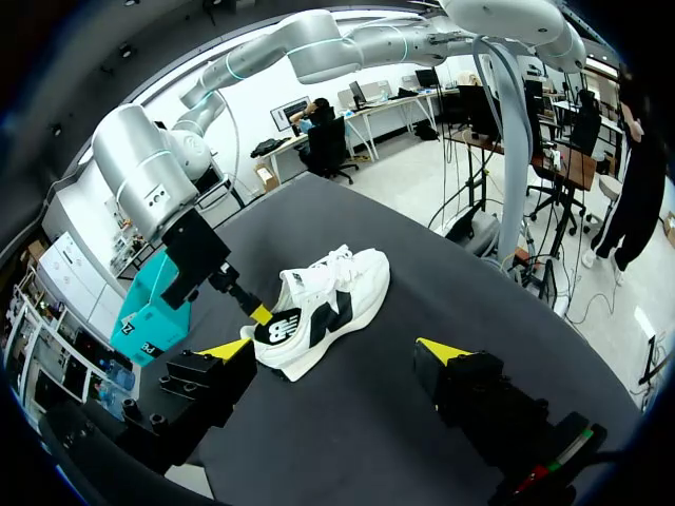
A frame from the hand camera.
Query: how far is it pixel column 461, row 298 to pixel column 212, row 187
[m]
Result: Somewhere around 2.86 meters.
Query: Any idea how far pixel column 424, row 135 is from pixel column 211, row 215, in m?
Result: Looks like 3.65 meters.
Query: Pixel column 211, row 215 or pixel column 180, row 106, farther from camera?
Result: Pixel column 211, row 215, I'd say.
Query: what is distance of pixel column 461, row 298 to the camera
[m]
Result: Its depth is about 0.33 meters.
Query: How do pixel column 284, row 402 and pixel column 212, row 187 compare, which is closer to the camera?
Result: Pixel column 284, row 402 is closer to the camera.
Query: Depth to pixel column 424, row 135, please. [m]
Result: Its depth is about 3.06 meters.
